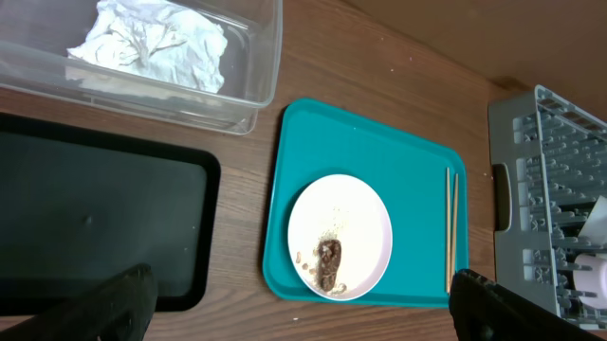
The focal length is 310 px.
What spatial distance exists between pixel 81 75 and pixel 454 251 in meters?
0.647

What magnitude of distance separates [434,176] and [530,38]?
347mm

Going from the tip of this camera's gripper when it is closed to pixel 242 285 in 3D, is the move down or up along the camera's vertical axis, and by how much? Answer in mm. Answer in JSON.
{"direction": "down", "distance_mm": 117}

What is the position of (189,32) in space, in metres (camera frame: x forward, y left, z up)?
(0.383, 0.144, 0.174)

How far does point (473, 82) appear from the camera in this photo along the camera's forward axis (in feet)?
2.404

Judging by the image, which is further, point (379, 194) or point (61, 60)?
point (379, 194)

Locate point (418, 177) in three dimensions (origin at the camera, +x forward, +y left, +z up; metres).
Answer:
(0.586, -0.217, -0.012)

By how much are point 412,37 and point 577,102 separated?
53.1 cm

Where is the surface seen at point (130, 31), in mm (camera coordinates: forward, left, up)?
(363, 207, 166)

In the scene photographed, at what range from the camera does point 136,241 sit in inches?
14.15

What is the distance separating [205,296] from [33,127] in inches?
10.66

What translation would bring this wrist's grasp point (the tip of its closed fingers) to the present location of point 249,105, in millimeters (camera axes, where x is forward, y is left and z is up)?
(254, 61, 108)

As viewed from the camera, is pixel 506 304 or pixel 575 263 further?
pixel 575 263

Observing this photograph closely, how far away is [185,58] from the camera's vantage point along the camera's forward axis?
37.9 cm

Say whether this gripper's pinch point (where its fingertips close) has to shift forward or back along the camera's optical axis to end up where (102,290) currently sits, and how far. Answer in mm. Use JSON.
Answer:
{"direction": "back", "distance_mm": 23}

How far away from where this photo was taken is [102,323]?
0.233 feet

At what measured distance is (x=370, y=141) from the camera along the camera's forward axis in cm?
54.9

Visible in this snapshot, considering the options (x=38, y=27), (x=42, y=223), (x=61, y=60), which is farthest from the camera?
(x=38, y=27)

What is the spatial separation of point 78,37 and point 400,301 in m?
0.591

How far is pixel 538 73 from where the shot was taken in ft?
2.358

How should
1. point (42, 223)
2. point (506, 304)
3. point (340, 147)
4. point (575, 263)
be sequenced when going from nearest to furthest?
point (506, 304), point (42, 223), point (340, 147), point (575, 263)

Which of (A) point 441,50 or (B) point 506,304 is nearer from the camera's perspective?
(B) point 506,304

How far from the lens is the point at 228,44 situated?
0.458m

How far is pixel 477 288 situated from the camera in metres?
0.082

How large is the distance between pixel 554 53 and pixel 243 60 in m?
0.660

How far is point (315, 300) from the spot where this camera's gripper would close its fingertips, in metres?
0.369

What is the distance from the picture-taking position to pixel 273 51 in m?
0.377
